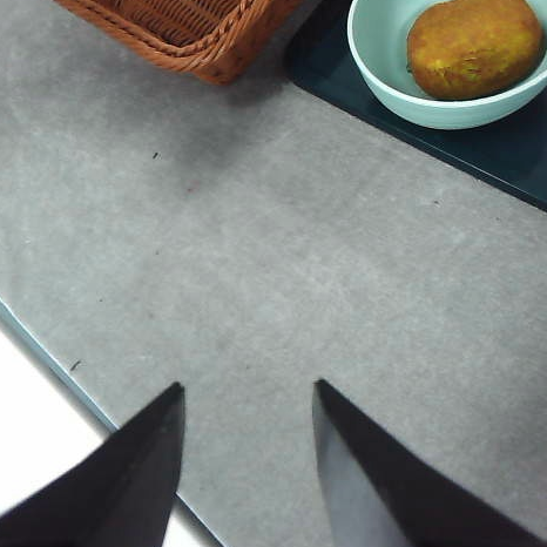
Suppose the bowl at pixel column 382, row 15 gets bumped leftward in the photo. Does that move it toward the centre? yes
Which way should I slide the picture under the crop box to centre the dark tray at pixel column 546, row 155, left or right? left
